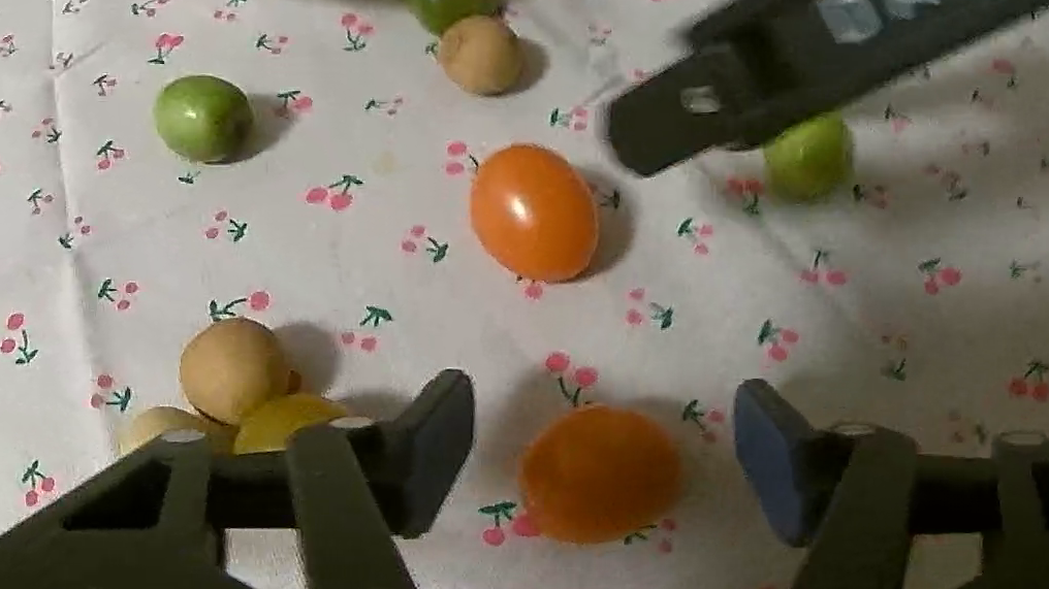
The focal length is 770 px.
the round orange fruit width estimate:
3.7 cm
